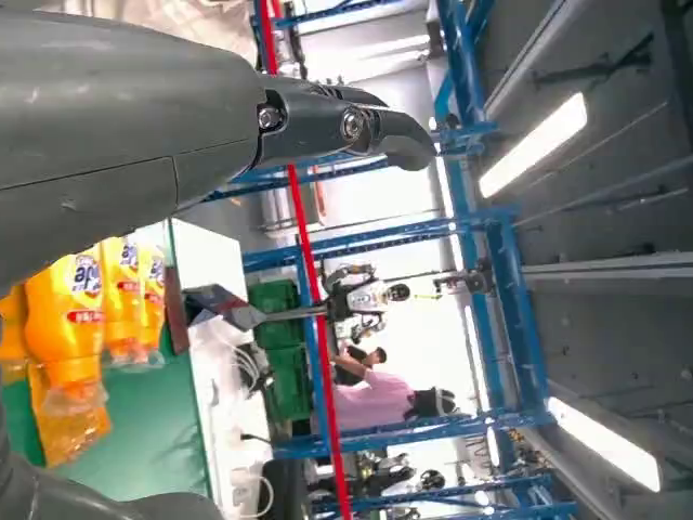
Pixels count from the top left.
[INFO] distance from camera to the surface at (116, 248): 54.0 centimeters
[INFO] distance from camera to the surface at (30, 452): 44.4 centimeters
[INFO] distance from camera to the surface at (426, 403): 247.4 centimeters
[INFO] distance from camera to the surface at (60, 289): 44.3 centimeters
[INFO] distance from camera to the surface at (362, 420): 242.3 centimeters
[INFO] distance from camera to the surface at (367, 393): 245.9 centimeters
